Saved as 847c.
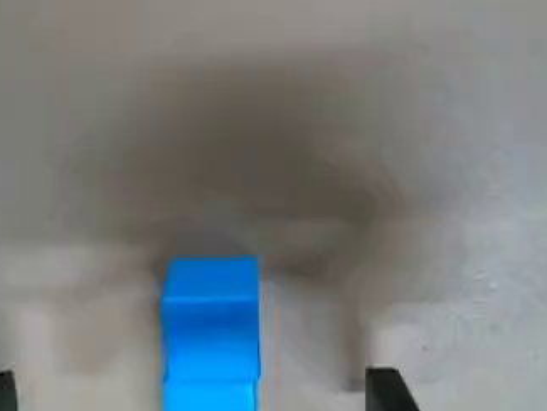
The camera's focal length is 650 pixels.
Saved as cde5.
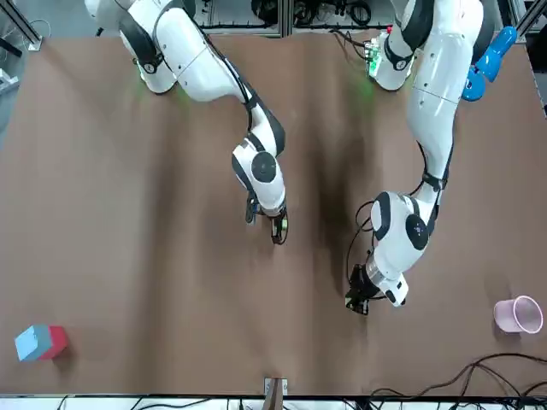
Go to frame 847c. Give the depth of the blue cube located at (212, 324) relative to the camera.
approximately 0.129 m
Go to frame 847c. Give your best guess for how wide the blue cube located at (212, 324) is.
approximately 0.019 m
